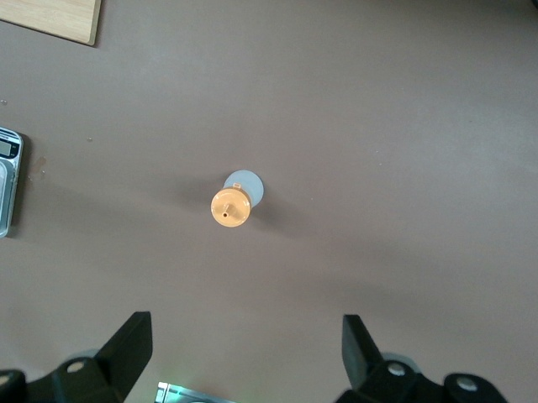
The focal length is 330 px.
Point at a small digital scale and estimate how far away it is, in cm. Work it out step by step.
Location: (10, 140)
Opposite edges: (11, 130), (11, 218)
Size in pixels = 218 - 130 = 88 px
Physical size ≈ 16.4 cm
Depth = focal length * physical size / size in pixels = 330 * 16.4 / 88 = 61.5 cm
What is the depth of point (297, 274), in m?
0.621
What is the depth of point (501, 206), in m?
0.582
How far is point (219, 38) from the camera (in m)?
0.541
